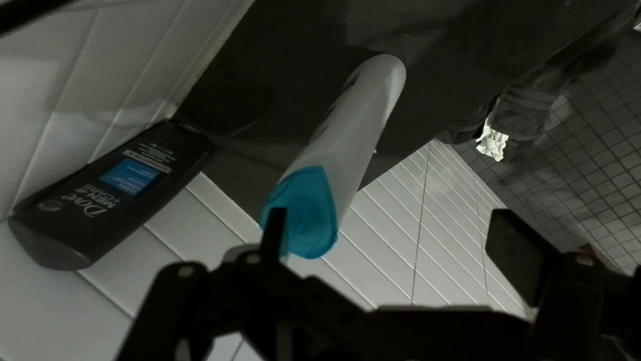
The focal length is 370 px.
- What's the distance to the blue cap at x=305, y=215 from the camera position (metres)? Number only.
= 0.181
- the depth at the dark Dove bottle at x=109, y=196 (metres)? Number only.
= 0.330
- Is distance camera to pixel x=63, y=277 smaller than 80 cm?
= yep
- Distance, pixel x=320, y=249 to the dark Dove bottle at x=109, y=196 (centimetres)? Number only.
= 24.1
